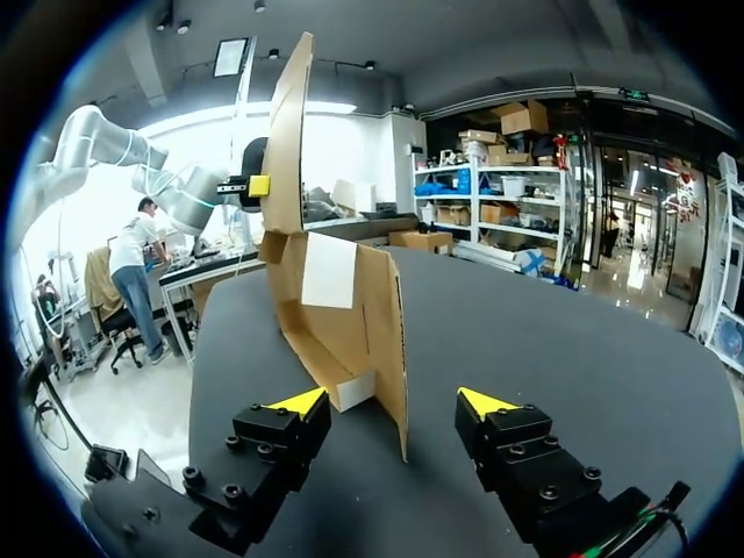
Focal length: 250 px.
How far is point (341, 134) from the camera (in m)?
3.064
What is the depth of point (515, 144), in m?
2.095
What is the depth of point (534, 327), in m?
0.326
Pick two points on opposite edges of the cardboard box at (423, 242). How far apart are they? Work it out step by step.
Actual span ≈ 62.9 cm
Endpoints: (390, 242), (452, 242)
Span in pixels = 452 - 390 = 62 px
